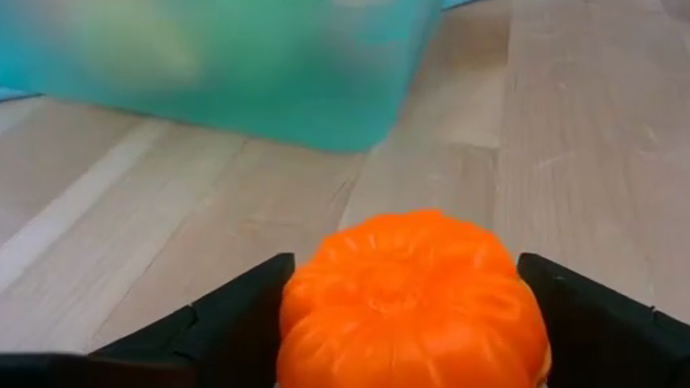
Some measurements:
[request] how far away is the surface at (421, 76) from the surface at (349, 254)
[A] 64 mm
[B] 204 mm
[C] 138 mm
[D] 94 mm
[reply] [C]
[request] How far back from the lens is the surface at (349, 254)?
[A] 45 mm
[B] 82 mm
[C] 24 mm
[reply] [B]
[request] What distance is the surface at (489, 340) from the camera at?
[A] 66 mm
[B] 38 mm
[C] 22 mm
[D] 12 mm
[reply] [A]
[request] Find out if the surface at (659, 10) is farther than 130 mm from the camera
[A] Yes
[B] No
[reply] [A]
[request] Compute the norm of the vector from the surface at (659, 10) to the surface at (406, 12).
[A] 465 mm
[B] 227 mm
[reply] [B]
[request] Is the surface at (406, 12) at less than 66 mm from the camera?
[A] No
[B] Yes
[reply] [A]
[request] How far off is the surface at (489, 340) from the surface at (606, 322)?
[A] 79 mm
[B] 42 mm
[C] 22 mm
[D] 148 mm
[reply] [C]
